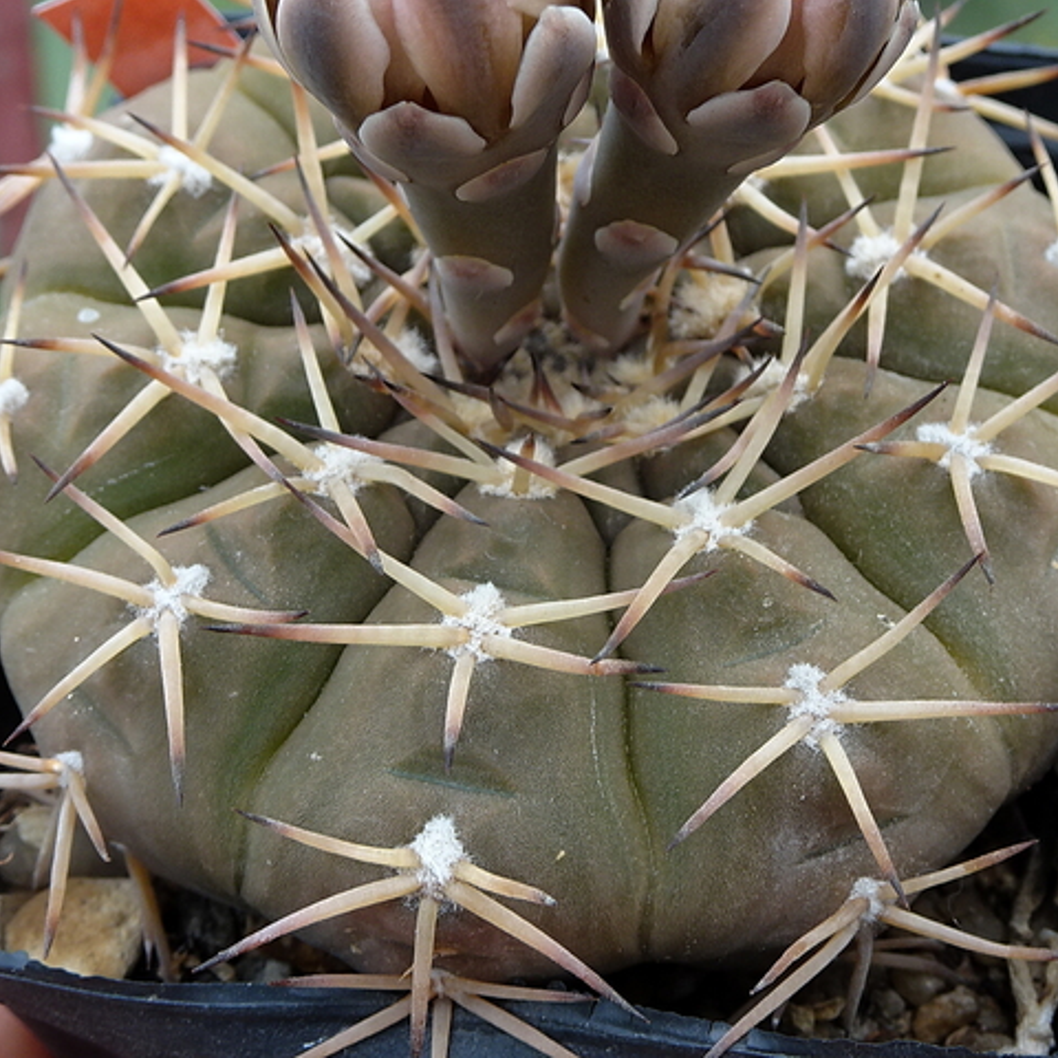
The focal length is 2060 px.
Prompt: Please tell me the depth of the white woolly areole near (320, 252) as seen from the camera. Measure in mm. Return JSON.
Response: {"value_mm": 139}

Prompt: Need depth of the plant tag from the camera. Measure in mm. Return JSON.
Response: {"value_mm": 160}

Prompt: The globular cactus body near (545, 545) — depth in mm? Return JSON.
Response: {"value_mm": 125}

